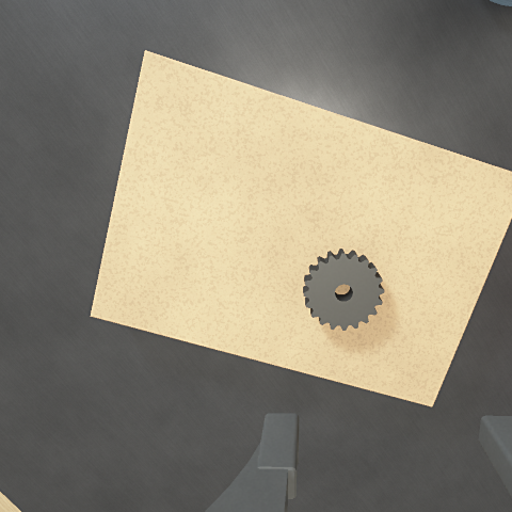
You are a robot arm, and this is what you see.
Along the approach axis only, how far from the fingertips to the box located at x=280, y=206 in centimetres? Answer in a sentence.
The along-axis distance from the fingertips to the box located at x=280, y=206 works out to 16.8 cm.
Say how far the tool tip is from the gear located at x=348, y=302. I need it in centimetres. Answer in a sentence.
From the end effector fingertips to the gear located at x=348, y=302 it is 15.6 cm.
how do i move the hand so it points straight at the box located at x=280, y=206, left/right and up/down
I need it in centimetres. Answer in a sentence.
The end effector points straight at the box located at x=280, y=206 after shifting 4.3 cm left and 4.4 cm up.
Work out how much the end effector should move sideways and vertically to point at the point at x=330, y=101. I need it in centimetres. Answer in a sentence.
Centering the claw on the point at x=330, y=101 means moving it 1.0 cm left and 11.3 cm up.
